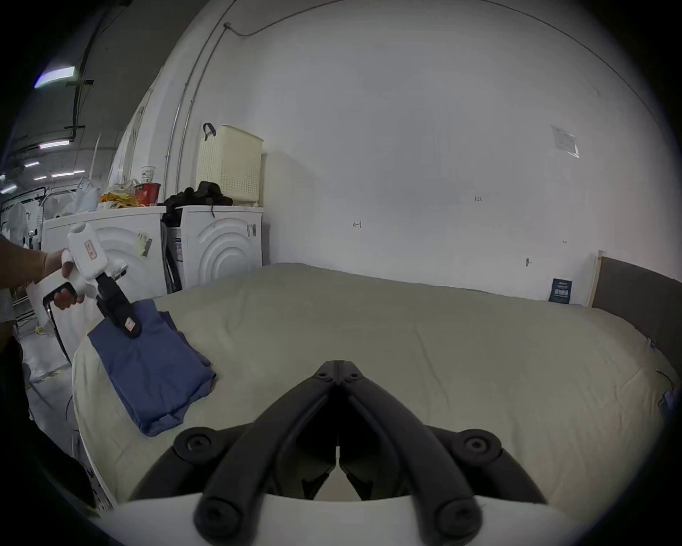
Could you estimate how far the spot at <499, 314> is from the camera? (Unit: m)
0.563m.
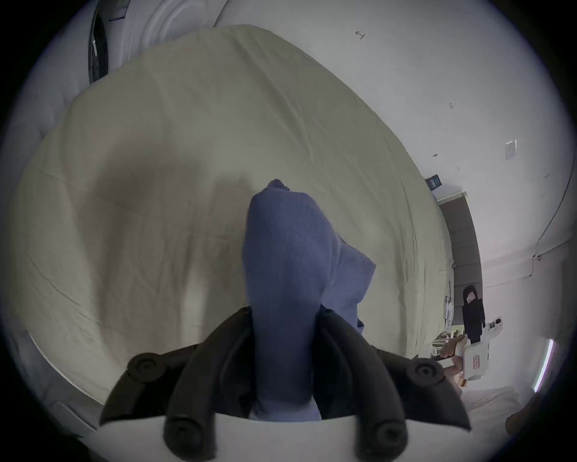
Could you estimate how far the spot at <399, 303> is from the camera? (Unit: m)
0.305m.
